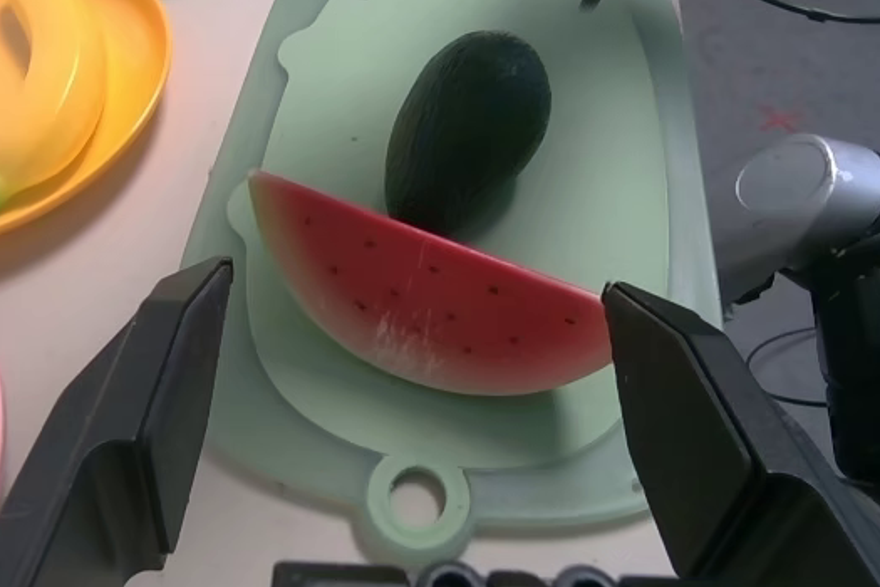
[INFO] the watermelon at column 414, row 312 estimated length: 110 millimeters
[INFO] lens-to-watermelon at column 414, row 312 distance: 211 millimeters
